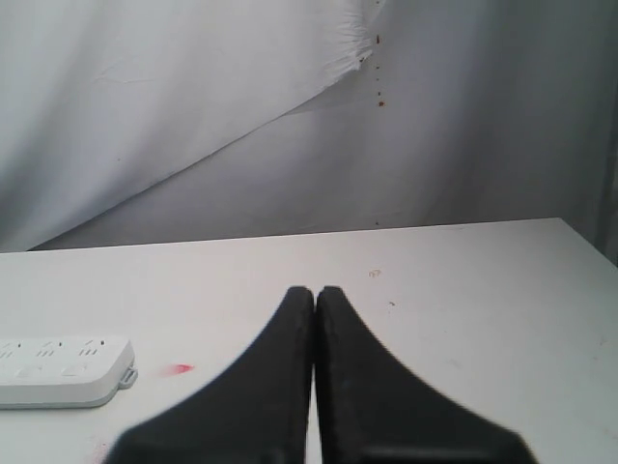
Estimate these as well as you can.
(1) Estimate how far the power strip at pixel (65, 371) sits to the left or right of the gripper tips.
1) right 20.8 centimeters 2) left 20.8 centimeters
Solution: 2)
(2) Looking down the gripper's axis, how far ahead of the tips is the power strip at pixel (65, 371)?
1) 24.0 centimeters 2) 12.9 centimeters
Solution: 1)
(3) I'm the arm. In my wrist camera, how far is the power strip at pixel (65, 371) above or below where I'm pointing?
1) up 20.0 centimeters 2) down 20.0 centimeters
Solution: 2)
